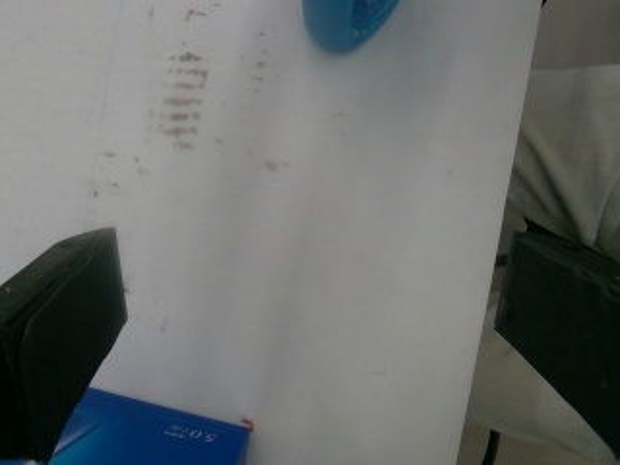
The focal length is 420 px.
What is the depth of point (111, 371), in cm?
31.6
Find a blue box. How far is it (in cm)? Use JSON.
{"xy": [123, 431], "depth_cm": 27.4}
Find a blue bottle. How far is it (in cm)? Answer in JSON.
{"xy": [343, 22], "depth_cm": 25.2}
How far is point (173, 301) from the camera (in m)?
0.312
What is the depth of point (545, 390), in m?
0.393
